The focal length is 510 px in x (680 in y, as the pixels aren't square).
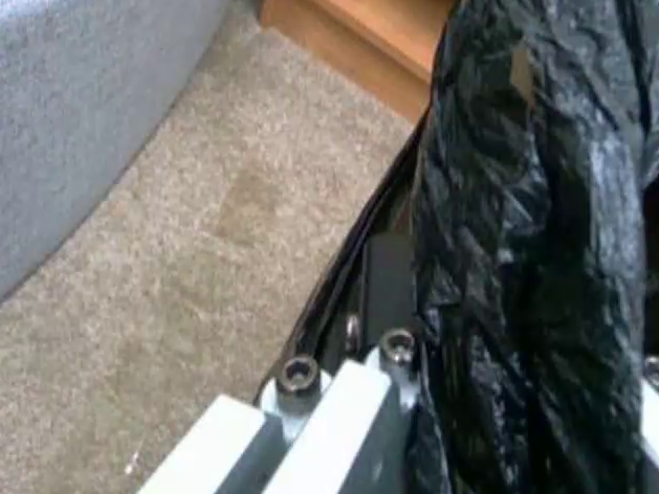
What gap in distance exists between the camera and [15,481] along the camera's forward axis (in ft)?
1.079

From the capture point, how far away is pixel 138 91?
1.411 ft

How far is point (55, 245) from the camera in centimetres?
40.6

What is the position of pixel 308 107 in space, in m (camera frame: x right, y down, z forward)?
(-0.023, -0.126, 0.615)

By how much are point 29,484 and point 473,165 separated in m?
0.335

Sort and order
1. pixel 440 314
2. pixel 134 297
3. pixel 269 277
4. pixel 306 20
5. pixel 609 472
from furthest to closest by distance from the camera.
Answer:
pixel 306 20 > pixel 269 277 > pixel 134 297 > pixel 440 314 > pixel 609 472

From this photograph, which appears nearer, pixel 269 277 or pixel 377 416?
pixel 377 416

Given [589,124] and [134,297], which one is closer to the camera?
[589,124]

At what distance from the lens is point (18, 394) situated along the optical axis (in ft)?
1.161

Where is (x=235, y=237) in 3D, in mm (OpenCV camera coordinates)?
(-84, -7, 478)

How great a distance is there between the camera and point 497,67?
8.9 centimetres

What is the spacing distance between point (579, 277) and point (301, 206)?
0.456 m

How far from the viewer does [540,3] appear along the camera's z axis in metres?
0.086

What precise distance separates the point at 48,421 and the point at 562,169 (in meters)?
0.359

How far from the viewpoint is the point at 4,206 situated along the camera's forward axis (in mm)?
332

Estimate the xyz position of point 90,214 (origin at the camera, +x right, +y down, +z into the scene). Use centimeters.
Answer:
(-19.1, -2.1, 43.9)

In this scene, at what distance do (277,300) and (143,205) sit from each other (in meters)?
0.130

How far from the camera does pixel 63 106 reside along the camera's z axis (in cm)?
33.8

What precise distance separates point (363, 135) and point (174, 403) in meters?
0.342

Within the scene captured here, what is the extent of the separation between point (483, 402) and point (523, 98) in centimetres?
4.0

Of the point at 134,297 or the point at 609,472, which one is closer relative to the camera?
the point at 609,472

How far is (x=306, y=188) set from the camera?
0.543 metres

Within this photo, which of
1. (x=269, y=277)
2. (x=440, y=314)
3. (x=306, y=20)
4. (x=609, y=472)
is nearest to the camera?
(x=609, y=472)
